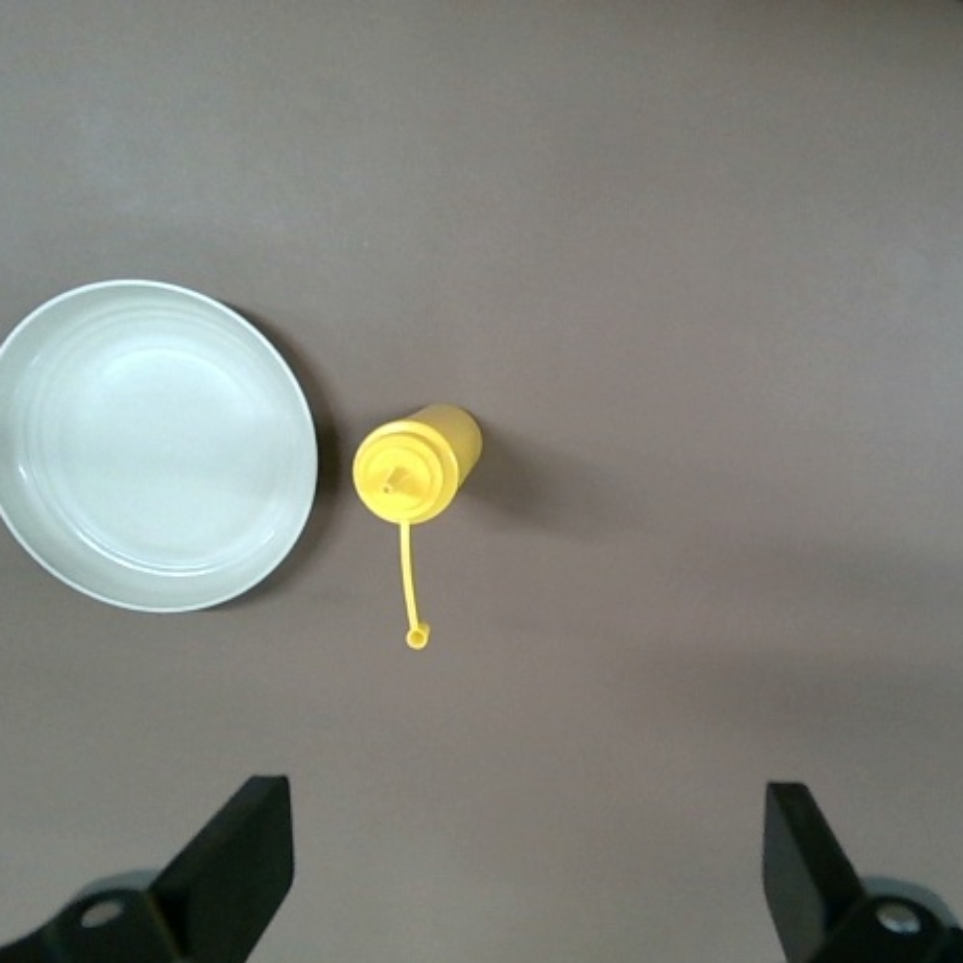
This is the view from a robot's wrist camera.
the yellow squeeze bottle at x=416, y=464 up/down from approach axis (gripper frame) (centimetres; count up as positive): +5.5
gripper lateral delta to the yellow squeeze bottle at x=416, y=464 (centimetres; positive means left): +6.3
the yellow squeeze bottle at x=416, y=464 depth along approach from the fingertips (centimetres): 20.1
